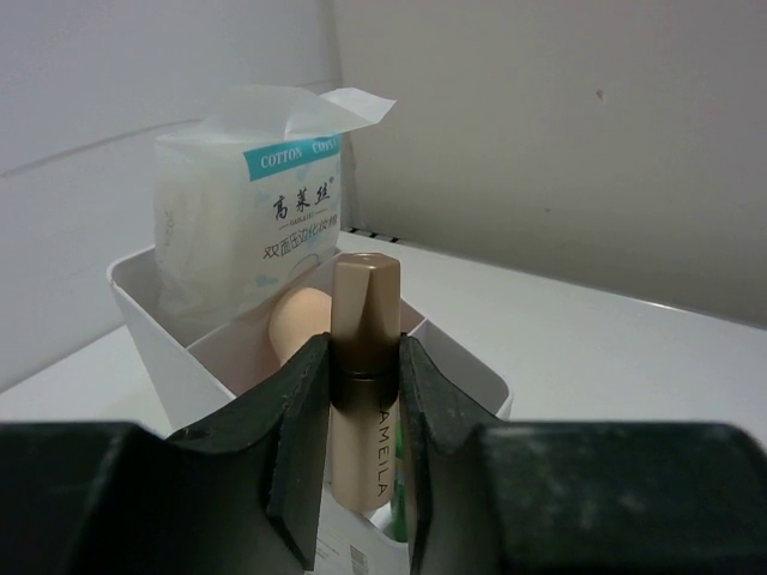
[request] Give the straight-line distance between the rose-gold lipstick tube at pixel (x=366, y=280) and the tool tip. Roughly is fine.
[reply] 0.03 meters.
